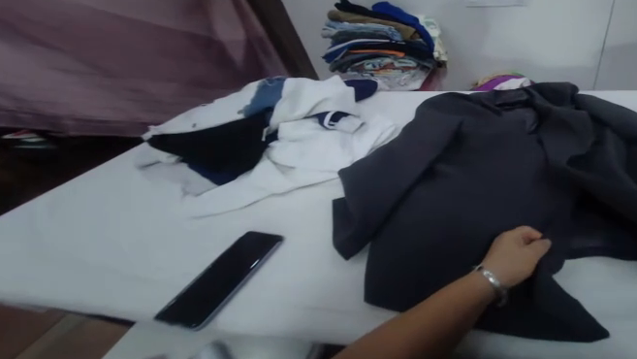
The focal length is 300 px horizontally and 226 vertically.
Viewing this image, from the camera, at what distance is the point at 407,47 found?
1099mm

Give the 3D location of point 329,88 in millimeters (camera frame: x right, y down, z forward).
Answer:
(11, -295, 788)

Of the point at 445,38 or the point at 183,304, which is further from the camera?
the point at 445,38

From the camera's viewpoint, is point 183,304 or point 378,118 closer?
point 183,304

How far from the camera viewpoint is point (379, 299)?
0.451 m

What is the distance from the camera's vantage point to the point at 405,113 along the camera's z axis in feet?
2.742

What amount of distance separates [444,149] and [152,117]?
1.512m

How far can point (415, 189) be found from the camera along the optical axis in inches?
20.46

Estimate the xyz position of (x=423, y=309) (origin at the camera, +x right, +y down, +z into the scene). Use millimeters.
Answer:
(109, 184, 352)

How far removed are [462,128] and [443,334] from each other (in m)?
0.463

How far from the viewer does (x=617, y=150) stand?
386 millimetres

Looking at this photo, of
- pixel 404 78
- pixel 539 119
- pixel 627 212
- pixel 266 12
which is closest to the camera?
pixel 627 212

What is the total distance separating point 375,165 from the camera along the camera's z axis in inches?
23.80

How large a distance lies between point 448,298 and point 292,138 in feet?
1.837

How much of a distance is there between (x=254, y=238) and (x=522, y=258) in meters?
0.453

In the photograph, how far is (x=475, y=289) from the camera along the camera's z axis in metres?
0.336

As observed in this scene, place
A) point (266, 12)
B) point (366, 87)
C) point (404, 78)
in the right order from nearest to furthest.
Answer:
point (366, 87), point (404, 78), point (266, 12)

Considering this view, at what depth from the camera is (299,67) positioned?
1.966m

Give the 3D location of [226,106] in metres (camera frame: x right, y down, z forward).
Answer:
(-0.220, -0.250, 0.920)

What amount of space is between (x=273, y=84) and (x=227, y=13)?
125.0 cm

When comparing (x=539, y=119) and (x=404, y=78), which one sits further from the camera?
(x=404, y=78)

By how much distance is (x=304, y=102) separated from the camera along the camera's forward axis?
0.768 metres

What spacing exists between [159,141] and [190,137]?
0.357 feet
